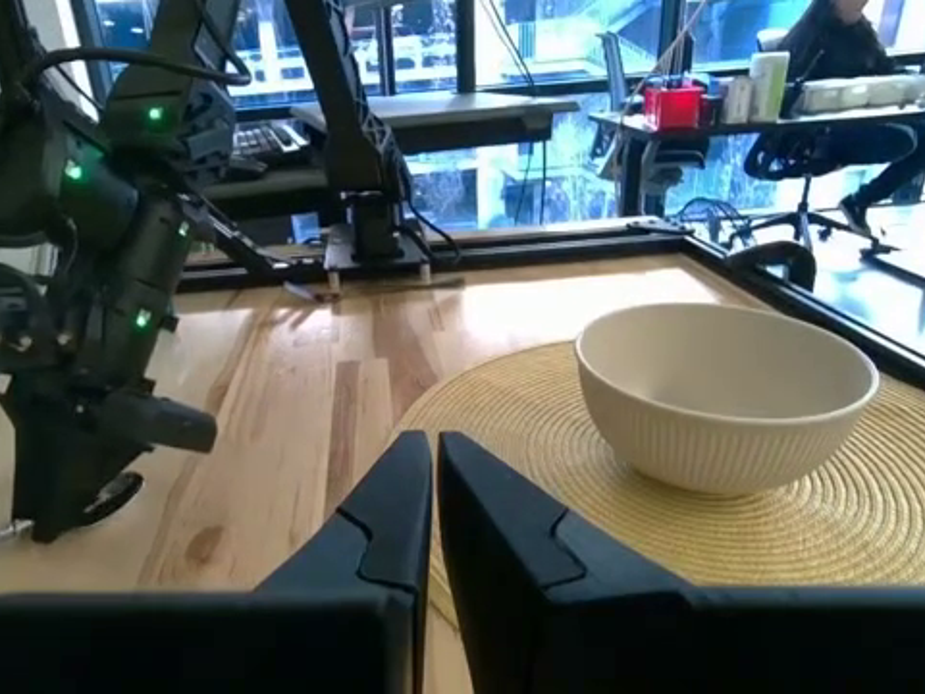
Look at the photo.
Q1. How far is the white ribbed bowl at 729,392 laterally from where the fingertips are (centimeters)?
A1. 21.2 centimeters to the right.

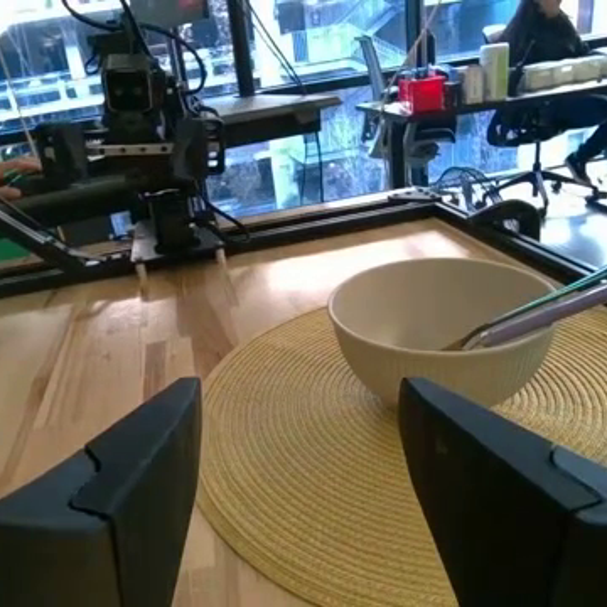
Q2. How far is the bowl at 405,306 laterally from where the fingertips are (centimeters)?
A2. 10.7 centimeters to the right.

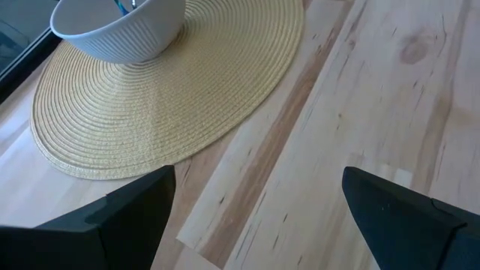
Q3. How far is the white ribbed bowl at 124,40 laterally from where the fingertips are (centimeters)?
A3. 12.9 centimeters to the left.

